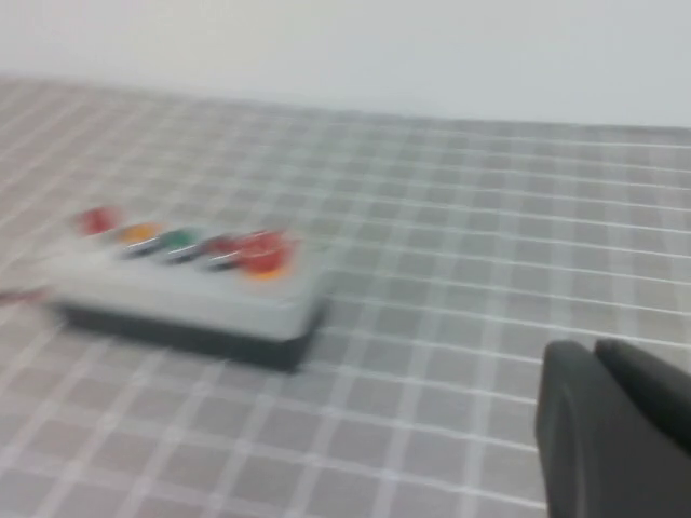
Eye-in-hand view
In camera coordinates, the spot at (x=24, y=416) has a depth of 44.8 cm.
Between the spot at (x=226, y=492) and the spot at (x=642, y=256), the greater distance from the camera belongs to the spot at (x=642, y=256).
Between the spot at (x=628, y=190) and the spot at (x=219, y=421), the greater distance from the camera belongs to the spot at (x=628, y=190).
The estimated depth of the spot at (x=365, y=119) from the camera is 79.2 cm.
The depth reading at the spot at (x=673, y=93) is 69.8 cm.
